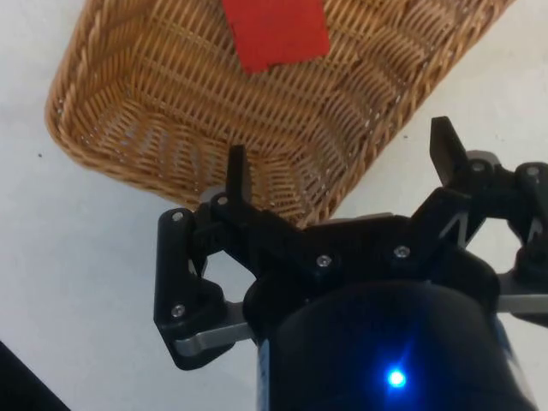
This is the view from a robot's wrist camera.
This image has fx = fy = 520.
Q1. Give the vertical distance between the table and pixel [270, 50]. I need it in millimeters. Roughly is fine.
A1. Its height is 70 mm.

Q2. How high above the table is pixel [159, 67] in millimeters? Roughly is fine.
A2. Its height is 17 mm.

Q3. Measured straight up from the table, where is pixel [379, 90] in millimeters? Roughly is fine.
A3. It's 43 mm up.

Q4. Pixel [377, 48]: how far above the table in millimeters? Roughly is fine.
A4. Its height is 23 mm.

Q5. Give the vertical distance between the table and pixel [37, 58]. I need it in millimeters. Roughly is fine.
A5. Its height is 0 mm.

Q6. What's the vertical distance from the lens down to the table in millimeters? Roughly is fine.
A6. The camera is at 340 mm.

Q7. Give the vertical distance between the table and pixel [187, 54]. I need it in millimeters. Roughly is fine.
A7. Its height is 15 mm.

